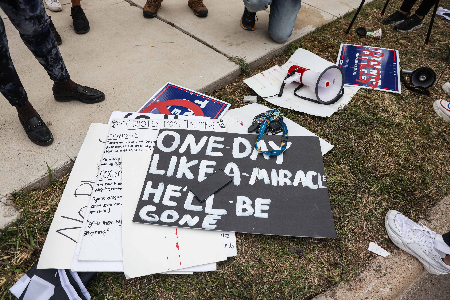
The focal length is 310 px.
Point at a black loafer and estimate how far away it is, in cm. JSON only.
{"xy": [79, 95], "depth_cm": 143.7}
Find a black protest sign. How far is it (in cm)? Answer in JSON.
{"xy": [248, 192], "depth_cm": 119.8}
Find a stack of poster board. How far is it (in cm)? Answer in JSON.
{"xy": [181, 238], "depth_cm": 109.9}
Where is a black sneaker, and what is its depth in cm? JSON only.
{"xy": [55, 32], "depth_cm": 174.8}
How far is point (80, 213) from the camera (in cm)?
114.7
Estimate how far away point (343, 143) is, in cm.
143.0
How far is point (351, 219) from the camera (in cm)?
120.0
